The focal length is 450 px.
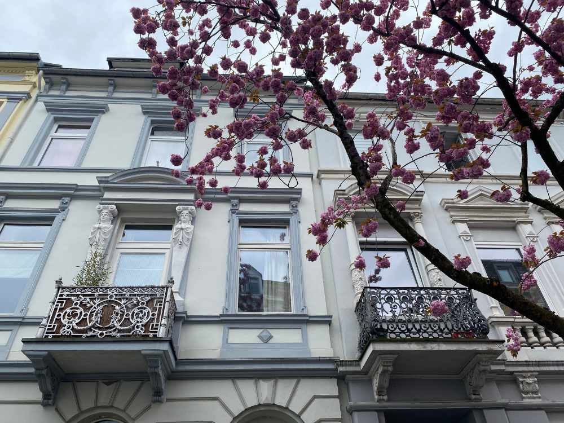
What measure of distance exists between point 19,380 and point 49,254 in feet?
8.36

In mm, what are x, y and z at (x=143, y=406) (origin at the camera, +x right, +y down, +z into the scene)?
(-2190, 3091, 7098)

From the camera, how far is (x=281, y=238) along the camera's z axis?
32.3 ft

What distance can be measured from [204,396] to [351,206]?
12.9 ft

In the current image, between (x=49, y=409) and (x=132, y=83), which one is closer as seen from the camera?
(x=49, y=409)

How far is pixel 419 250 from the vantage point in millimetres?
5113

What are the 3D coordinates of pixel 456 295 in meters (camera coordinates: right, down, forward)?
(3.10, 1.50, 7.96)

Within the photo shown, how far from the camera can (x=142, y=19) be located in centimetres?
659

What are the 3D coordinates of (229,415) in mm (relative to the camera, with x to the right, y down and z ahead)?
(-827, 3242, 7117)

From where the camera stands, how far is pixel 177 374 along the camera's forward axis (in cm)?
743

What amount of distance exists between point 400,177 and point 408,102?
3.93 meters

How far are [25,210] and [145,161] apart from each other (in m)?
2.89

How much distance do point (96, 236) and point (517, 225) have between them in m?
9.20

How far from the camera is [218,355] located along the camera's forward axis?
7.73 meters

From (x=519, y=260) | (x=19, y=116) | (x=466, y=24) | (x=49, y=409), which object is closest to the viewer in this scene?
(x=466, y=24)

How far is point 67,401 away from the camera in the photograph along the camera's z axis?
23.4ft

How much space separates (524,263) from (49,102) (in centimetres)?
1189

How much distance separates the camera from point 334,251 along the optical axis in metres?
9.34

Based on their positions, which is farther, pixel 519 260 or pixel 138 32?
pixel 519 260

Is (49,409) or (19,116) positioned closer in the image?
(49,409)

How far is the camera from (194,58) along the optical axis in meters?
6.89

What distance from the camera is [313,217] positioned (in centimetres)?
997

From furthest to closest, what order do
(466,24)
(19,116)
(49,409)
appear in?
(19,116) > (49,409) > (466,24)
